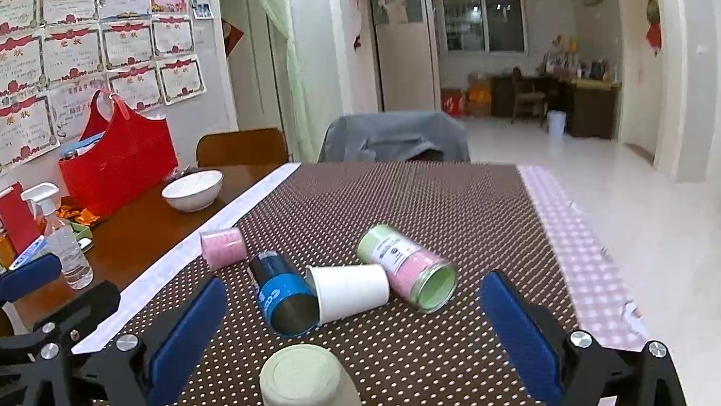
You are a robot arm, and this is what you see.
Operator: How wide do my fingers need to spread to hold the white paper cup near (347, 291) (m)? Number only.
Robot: 0.058
